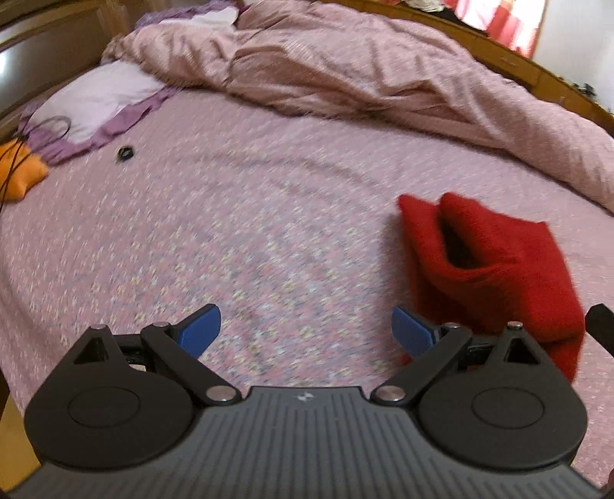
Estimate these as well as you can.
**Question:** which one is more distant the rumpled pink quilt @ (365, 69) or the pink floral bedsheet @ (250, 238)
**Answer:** The rumpled pink quilt.

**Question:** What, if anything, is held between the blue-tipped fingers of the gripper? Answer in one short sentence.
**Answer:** The gripper is holding nothing between its blue-tipped fingers.

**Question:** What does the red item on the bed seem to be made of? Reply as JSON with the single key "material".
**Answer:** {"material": "fabric"}

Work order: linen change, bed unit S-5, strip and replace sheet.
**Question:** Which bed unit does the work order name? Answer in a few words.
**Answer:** Bed unit S-5

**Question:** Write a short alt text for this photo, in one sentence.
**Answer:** A gripper with blue fingertips hovers over a bed with a patterned pink sheet and a folded red cloth.

